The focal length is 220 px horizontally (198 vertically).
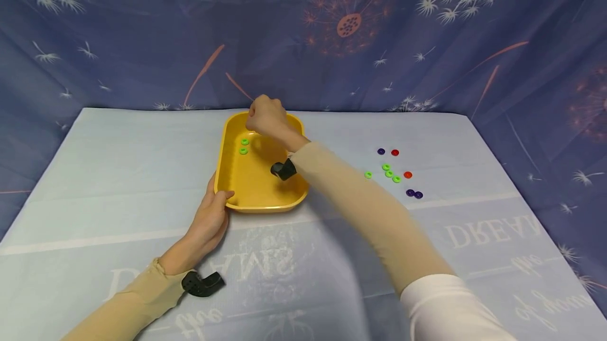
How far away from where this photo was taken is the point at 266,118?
343 millimetres

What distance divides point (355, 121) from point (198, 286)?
1.691ft

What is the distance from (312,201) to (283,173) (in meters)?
0.122

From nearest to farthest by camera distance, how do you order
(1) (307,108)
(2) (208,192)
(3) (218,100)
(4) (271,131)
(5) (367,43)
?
(4) (271,131) → (2) (208,192) → (5) (367,43) → (3) (218,100) → (1) (307,108)

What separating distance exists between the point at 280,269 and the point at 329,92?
431 mm

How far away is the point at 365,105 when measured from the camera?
59.1 centimetres

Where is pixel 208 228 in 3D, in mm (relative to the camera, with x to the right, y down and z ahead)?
(-139, 93, 322)

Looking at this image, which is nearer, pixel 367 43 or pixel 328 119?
pixel 367 43

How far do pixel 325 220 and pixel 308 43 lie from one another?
36.0cm

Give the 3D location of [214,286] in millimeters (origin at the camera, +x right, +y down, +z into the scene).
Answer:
(-131, 191, 328)

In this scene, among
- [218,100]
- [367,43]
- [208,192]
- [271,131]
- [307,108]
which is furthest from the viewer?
[307,108]

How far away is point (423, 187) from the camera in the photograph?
489 mm

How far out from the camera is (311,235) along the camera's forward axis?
16.28 inches

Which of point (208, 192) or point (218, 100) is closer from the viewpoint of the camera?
point (208, 192)

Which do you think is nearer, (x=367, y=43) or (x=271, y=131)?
(x=271, y=131)

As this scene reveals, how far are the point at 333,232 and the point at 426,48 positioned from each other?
45.1 cm

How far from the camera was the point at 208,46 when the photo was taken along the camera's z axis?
0.375 metres

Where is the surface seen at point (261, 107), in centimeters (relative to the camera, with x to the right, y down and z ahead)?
(-6.8, -11.6, 35.7)

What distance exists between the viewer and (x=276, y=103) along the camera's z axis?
369 mm

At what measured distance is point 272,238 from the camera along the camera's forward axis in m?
0.399

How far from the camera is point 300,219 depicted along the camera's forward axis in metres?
0.426

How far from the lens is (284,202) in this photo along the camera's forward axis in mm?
431

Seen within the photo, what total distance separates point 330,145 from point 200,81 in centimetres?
31.9
